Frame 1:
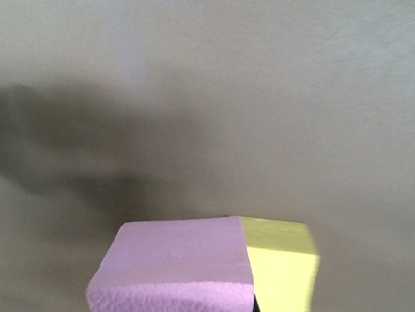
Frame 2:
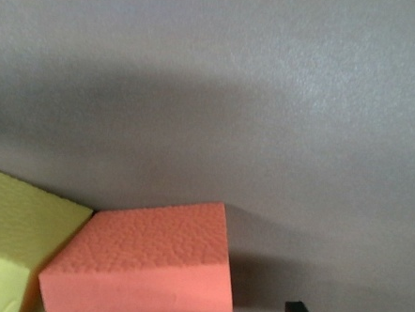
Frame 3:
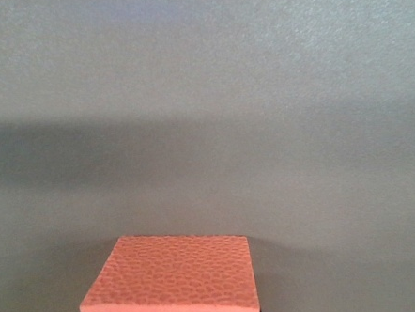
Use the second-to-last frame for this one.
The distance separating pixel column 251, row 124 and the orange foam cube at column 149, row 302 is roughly 84 mm.
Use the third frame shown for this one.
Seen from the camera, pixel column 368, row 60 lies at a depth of 153 mm.
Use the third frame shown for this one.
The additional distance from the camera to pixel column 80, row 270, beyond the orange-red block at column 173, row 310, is 59 mm.
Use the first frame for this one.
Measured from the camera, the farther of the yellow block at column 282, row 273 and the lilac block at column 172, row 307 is the yellow block.
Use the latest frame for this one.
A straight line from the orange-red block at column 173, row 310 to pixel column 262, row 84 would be 96 mm long.
